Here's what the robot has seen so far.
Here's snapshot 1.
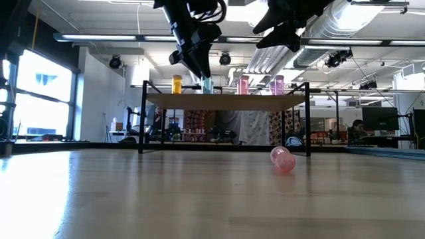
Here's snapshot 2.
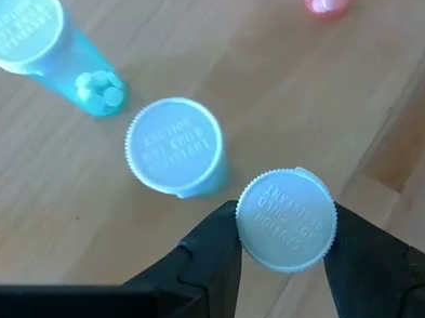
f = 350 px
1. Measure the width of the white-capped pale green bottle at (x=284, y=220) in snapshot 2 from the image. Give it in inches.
It measures about 1 inch.
